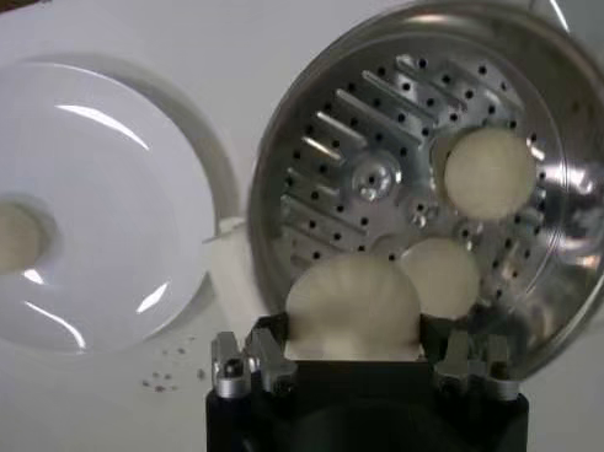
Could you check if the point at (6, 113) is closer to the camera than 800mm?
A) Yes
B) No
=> A) Yes
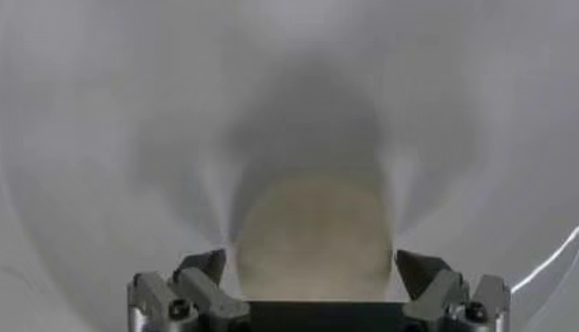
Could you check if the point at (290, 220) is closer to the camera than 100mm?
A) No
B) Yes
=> A) No
